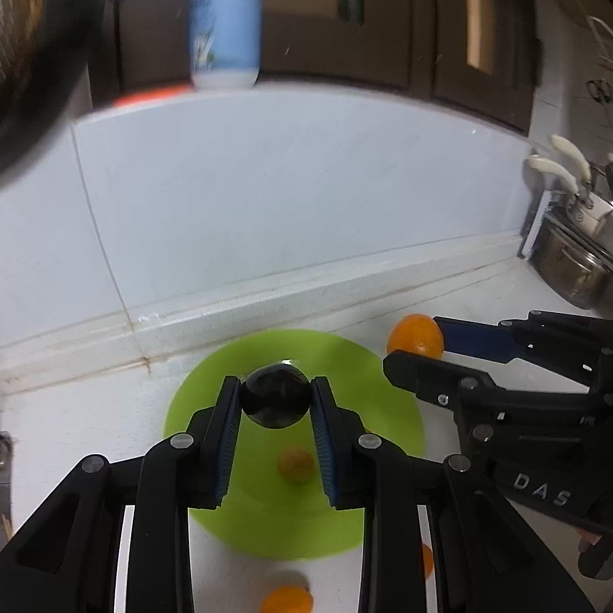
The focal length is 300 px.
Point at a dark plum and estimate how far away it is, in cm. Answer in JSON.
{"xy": [275, 396], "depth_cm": 10.6}
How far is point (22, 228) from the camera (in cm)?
18.0
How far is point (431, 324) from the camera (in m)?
0.136
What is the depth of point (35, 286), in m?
0.216
